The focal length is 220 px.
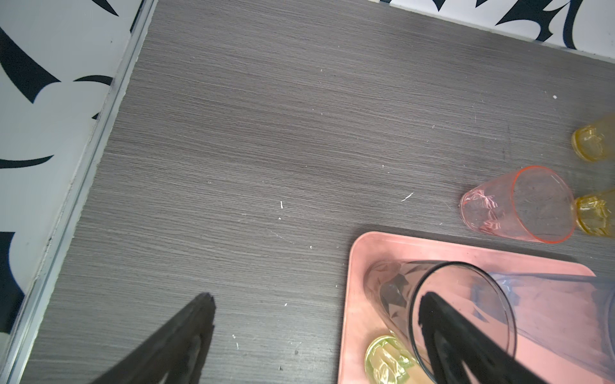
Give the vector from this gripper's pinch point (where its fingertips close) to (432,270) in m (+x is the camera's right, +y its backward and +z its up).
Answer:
(0.088, -0.067, -0.010)

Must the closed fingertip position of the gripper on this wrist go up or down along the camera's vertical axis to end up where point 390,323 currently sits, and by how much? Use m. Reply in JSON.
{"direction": "down", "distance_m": 0.065}

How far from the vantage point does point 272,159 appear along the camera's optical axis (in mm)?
310

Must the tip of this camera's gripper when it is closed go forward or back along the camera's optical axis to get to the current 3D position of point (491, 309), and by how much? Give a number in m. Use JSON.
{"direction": "forward", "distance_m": 0.078}

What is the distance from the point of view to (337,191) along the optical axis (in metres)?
0.31

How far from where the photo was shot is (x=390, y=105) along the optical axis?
35.3 centimetres

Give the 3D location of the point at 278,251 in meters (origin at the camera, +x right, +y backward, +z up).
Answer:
(-0.049, -0.285, -0.085)

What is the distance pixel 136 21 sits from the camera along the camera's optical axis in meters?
0.38

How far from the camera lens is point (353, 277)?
0.29 metres

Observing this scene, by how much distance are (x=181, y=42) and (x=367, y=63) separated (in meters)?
0.30

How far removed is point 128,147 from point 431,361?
0.38m

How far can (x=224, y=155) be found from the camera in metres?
0.30

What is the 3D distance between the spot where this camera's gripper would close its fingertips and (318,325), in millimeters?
213

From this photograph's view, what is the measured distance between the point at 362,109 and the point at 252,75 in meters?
0.18

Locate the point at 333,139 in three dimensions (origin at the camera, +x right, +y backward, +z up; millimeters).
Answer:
(28, -328, 63)

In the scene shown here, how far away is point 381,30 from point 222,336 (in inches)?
19.75

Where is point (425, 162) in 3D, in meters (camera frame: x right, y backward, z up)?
(0.172, -0.338, 0.030)

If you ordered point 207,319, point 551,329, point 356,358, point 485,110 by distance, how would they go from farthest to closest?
1. point 485,110
2. point 356,358
3. point 551,329
4. point 207,319

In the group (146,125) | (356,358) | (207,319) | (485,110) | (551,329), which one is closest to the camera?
(207,319)

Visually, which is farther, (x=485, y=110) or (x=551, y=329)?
(x=485, y=110)

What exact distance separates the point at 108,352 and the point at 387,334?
32.8cm

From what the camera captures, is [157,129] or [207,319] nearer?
[207,319]

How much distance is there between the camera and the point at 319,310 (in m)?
0.28

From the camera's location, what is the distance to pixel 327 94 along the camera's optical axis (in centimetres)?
34.3

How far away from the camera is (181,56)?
328 millimetres

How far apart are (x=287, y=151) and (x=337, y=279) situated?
0.18 meters

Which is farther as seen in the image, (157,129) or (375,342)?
(157,129)
